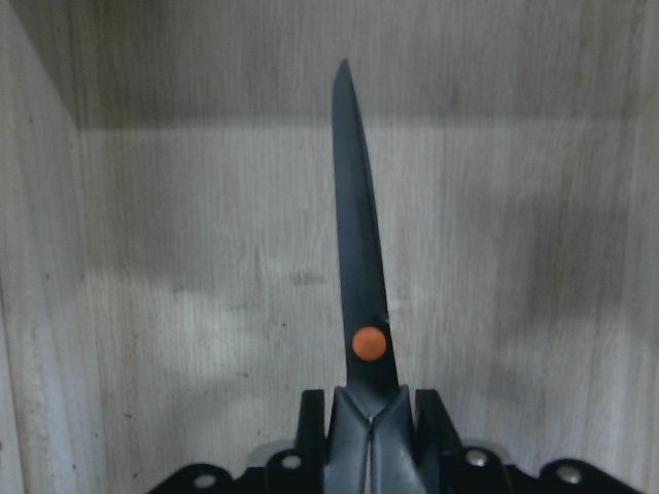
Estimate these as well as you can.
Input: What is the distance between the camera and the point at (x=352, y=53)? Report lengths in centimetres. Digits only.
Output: 17.4
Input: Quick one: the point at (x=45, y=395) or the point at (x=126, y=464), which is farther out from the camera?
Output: point at (x=126, y=464)
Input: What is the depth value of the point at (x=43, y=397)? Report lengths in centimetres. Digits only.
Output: 15.8
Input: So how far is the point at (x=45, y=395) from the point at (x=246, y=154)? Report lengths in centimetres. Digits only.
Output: 10.8
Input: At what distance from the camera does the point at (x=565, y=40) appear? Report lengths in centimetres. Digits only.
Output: 17.5
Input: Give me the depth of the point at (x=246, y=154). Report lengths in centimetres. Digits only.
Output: 17.9
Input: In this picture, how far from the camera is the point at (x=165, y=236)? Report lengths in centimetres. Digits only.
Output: 18.4
